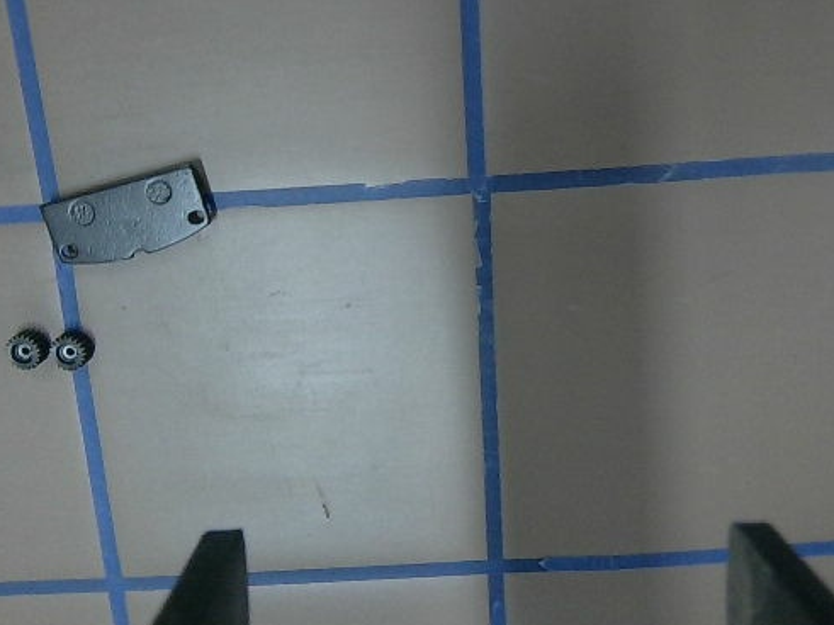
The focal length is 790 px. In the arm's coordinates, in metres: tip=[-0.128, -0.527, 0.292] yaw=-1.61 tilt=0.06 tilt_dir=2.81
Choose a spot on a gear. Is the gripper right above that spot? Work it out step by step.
Gear: at (29, 349)
Going straight down, the gripper lands at: (454, 273)
Gap right in the picture ≈ -0.246 m
Gap up in the picture ≈ -0.039 m
Picture right, in the arm's axes = (cos(yaw), sin(yaw)) = (cos(-1.61), sin(-1.61)) = (-0.039, -0.999)
Picture up, in the arm's axes = (-sin(yaw), cos(yaw)) = (0.999, -0.039)
Move = gap right × picture right + gap up × picture up = -0.246 × (-0.039, -0.999) + (-0.039) × (0.999, -0.039) = (-0.029, 0.247) m
New position = tip + move = (-0.128, -0.527) + (-0.029, 0.247) = (-0.157, -0.280) m
Length of the move = √((-0.029)² + 0.247²) = 0.249 m
Lined up (within 0.02 m)? 0.249 ≥ 0.02, so no
